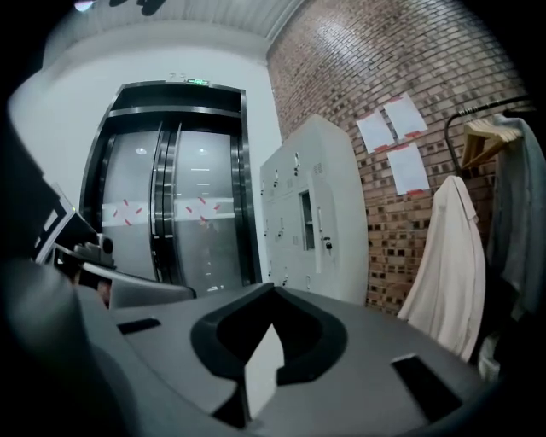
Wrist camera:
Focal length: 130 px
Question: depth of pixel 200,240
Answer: approximately 131 centimetres

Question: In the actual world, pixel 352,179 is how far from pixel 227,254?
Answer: approximately 144 centimetres

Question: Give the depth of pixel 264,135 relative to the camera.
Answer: approximately 165 centimetres

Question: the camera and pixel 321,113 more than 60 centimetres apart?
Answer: yes

